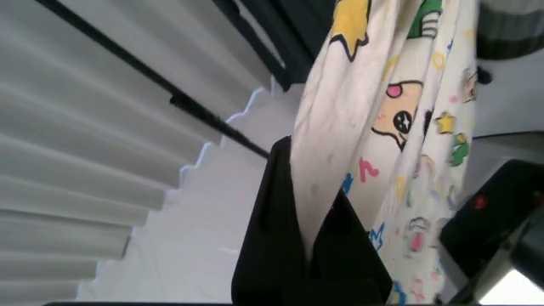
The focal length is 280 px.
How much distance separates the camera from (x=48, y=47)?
95.5 cm

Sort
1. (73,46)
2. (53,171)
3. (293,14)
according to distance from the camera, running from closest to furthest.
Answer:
(293,14) → (73,46) → (53,171)

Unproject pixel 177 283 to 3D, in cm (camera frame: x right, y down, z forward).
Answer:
(-46.7, 64.7, 137.6)

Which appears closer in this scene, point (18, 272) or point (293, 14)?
point (293, 14)

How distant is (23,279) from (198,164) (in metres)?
1.103

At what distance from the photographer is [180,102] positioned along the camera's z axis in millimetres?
633

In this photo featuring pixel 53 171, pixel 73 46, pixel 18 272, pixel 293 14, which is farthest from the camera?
pixel 18 272

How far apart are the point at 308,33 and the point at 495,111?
706 mm

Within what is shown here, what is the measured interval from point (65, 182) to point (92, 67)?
1.789 feet

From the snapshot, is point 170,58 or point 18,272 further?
point 18,272

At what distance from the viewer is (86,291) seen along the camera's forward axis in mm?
1729

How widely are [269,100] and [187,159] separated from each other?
0.577 m

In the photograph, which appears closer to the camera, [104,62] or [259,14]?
[259,14]

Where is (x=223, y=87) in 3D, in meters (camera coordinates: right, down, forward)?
(-0.246, -0.352, 1.443)

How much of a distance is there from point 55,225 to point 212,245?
0.791 m

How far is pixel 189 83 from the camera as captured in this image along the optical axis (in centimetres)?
133.6

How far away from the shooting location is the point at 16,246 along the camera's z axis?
50.23 inches

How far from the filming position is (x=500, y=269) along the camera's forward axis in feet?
0.909

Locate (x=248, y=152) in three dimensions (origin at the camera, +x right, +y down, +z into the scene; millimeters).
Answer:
(-112, -12, 1447)

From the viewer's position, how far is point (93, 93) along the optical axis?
44.29 inches

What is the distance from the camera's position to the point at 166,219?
158.5 cm

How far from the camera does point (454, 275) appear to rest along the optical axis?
0.635m

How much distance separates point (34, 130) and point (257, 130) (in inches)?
37.49
